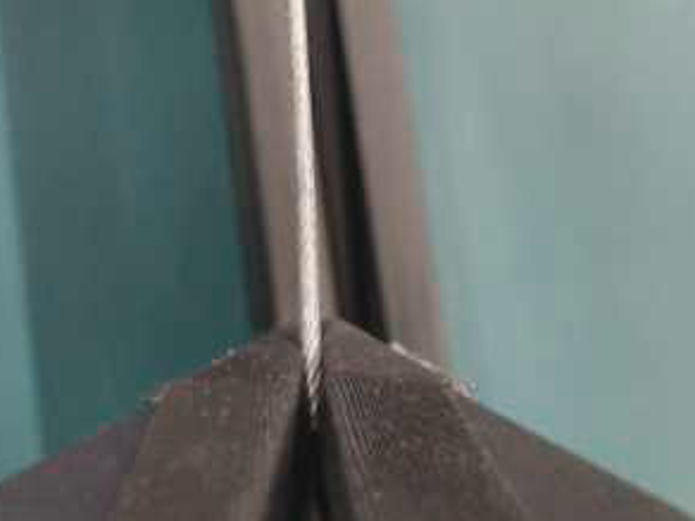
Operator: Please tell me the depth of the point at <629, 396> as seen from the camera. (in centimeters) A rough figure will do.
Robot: about 14 centimeters
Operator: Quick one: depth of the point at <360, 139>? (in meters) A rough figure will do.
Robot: about 0.18 meters
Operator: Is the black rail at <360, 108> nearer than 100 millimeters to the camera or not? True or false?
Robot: false
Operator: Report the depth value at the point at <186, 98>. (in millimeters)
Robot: about 211 millimeters
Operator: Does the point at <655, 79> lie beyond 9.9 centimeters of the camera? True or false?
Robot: true
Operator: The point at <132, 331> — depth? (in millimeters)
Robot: about 202 millimeters
